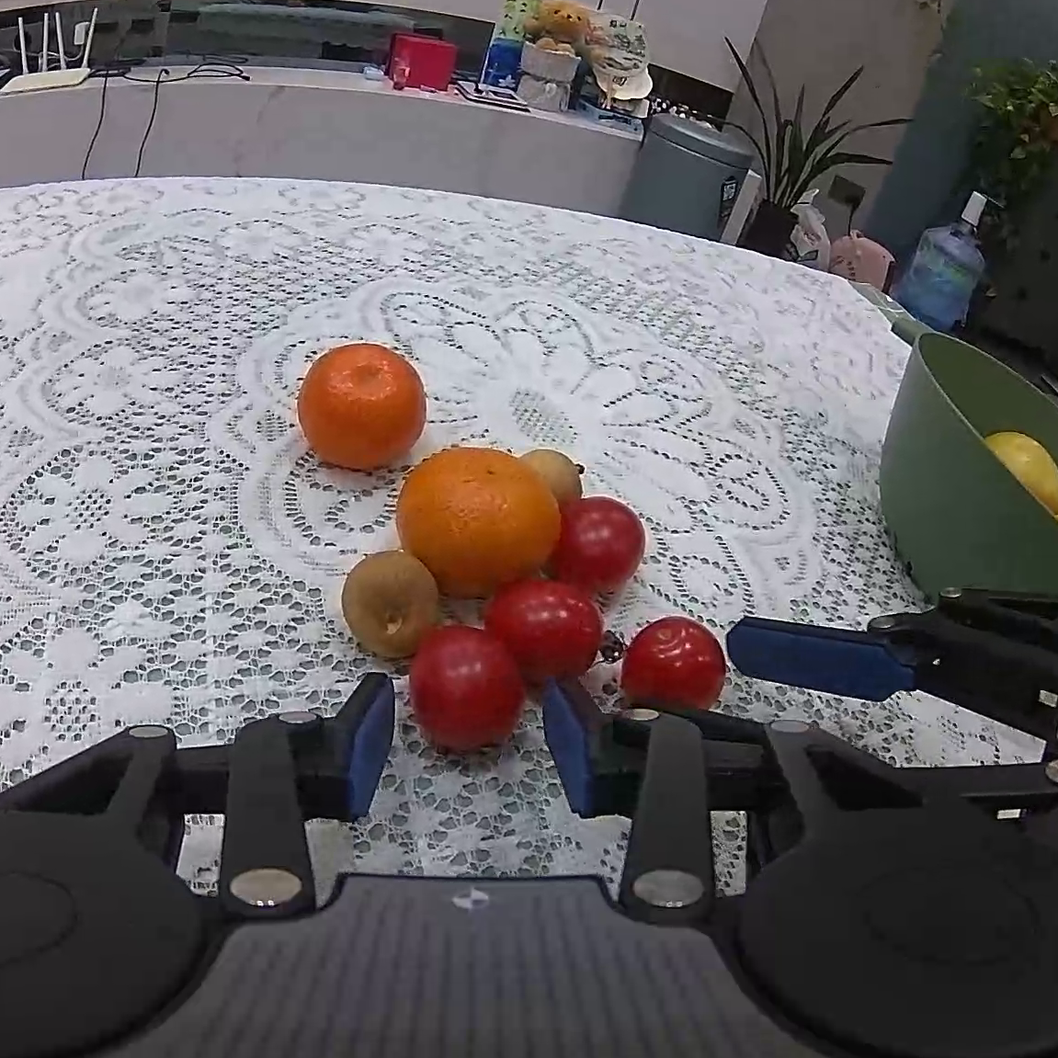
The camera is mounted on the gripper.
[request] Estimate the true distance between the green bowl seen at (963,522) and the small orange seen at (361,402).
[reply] 9.1 inches.
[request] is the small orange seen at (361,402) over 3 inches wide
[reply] No.
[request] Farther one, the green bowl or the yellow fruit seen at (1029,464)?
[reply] The yellow fruit.
